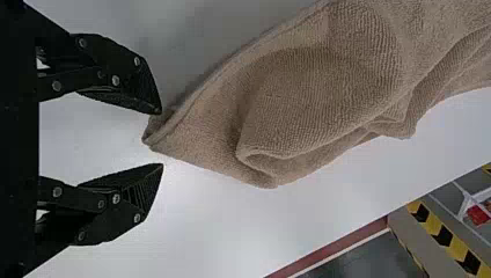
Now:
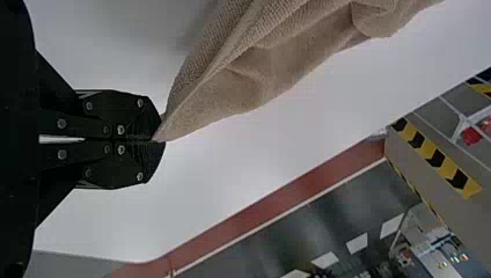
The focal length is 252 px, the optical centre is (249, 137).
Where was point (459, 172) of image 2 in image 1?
[469, 254]
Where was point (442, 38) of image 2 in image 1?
[434, 140]
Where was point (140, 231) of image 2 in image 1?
out of view
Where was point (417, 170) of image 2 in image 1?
[423, 246]
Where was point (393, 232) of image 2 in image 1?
out of view
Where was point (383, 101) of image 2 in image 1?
[379, 193]
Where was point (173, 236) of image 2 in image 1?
out of view
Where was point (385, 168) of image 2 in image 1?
[389, 239]
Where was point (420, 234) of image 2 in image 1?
out of view
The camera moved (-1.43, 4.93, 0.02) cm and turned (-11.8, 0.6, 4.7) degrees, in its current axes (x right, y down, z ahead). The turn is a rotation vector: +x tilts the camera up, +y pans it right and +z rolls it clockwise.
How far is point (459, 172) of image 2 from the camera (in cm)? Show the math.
Match in image 1: (469, 254)
Lens distortion: small
Corrected for the turn = (469, 254) rotated by (11.8, -0.6, -4.7) degrees = (457, 178)
Disparity in y = 178 - 172 = 6 px, too small to triangulate
Depth ≈ 173.2 cm
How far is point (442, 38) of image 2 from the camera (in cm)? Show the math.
Match in image 1: (434, 140)
Lens distortion: small
Corrected for the turn = (434, 140) rotated by (11.8, -0.6, -4.7) degrees = (432, 72)
Disparity in y = 72 - 38 = 34 px
Pixels from centre = 72 - 137 = -65 px
Depth = (focal length × move down - pixels from centre × move ahead) / disparity = (252 × 4.93 - (-65) × 0.02) / 34 = (1242.36 - (-1.3)) / 34 = 1243.66 / 34 = 36.6 cm
